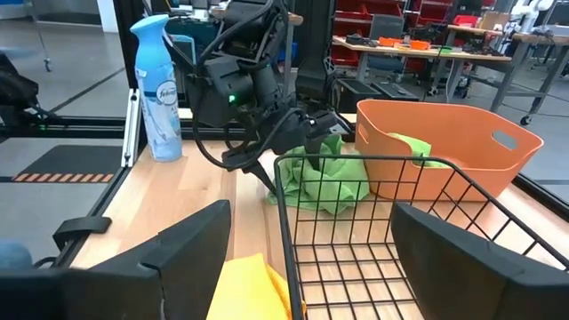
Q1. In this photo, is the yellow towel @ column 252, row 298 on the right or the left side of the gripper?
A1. left

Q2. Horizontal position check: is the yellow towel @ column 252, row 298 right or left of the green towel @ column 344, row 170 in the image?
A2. left

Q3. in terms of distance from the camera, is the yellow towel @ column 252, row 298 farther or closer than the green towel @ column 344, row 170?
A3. closer

